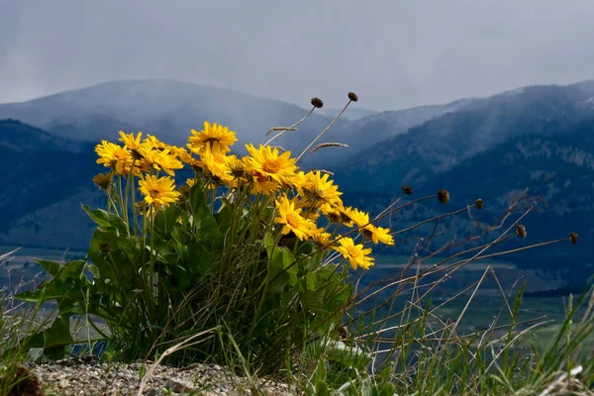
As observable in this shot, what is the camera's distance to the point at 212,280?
2.98 m

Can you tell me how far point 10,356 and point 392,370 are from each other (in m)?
1.59

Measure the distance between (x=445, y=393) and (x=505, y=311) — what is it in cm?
206

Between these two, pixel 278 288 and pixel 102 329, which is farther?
pixel 102 329

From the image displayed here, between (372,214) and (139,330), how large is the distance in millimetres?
2477

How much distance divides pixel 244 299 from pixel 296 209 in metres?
0.47

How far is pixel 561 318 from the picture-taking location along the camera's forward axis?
89.7 inches

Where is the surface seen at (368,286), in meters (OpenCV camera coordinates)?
(0.32, 0.39, 2.99)

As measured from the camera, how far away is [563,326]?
6.75ft

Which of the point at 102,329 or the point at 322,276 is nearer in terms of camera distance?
the point at 322,276

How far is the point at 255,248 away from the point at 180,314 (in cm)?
44

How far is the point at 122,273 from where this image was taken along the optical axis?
120 inches

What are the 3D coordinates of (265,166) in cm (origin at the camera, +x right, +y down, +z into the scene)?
(-12, -12, 267)

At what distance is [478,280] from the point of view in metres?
3.64

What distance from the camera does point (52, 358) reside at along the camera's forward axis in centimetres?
328

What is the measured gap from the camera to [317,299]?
9.73 feet

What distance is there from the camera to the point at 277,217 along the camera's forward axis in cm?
280

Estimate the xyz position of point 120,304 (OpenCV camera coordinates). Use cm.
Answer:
(-85, 51, 324)

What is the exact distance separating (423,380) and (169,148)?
159cm

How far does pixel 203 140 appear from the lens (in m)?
3.11
